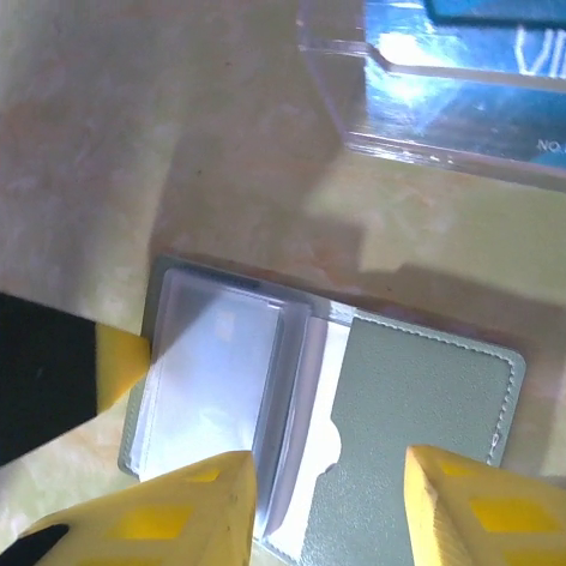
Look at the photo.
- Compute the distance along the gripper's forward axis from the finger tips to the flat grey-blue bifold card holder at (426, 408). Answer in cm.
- Around 5.3cm.
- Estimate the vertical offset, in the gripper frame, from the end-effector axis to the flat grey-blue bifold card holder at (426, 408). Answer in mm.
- Down by 27mm.
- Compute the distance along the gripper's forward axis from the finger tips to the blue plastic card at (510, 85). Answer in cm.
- Around 6.5cm.
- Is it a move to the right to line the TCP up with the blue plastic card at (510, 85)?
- Yes.
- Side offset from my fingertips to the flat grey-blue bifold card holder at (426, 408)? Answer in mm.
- Right by 32mm.
